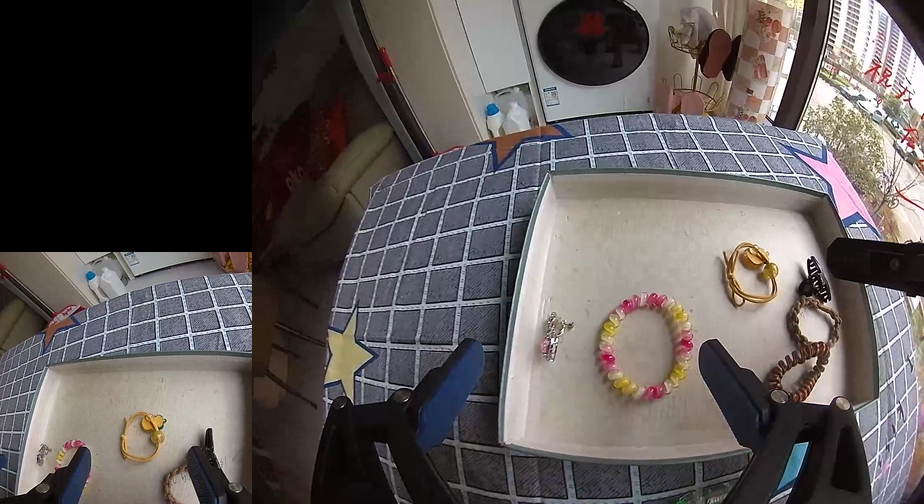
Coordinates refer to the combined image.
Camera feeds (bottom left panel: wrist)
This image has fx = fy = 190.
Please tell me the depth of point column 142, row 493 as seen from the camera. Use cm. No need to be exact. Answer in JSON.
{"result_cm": 17}
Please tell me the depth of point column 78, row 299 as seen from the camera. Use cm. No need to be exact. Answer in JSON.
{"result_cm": 113}
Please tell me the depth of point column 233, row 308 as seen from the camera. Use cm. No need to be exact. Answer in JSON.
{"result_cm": 21}
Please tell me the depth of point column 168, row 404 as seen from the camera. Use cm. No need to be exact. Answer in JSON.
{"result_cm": 20}
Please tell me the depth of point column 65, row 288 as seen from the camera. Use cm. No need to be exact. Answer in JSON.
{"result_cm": 103}
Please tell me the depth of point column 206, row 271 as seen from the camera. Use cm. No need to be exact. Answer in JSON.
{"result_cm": 103}
